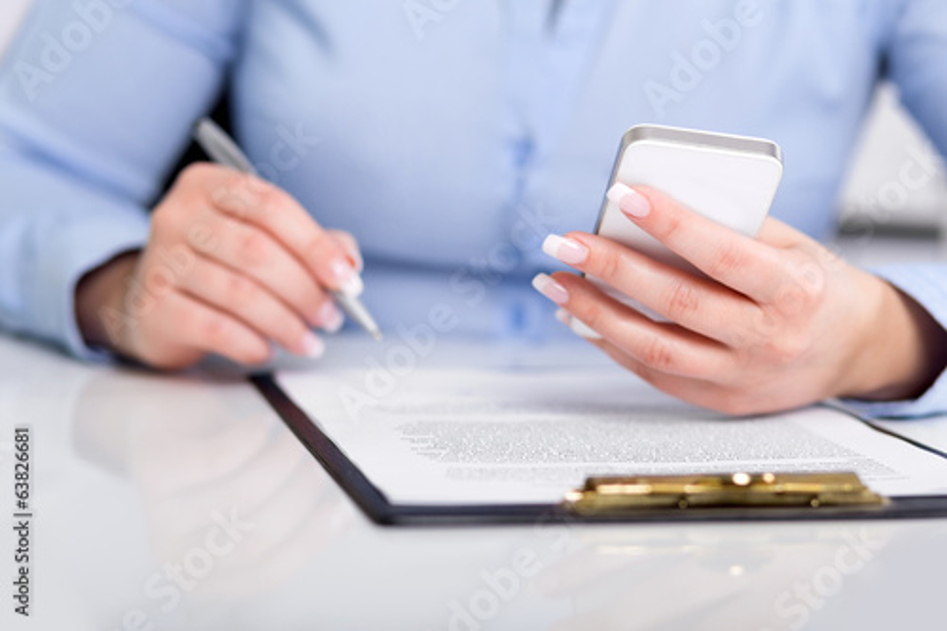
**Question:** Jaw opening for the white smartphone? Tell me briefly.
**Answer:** Around 2.2 in, I'd say.

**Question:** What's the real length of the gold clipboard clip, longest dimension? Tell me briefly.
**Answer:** Probably 4.0 in.

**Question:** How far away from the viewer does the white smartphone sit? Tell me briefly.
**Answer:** Approximately 22.1 in.

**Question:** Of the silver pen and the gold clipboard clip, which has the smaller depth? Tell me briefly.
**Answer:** The gold clipboard clip, by the look of it.

